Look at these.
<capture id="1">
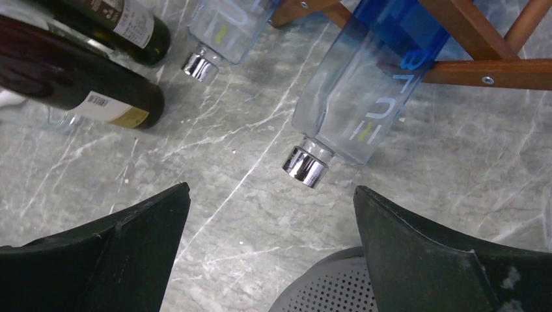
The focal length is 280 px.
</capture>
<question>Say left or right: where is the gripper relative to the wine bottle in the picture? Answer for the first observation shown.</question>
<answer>right</answer>
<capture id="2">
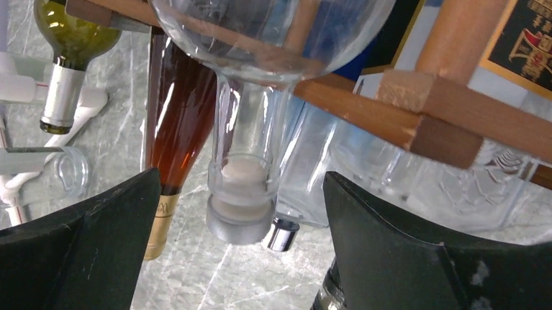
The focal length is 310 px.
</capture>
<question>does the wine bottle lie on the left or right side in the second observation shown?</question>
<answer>left</answer>
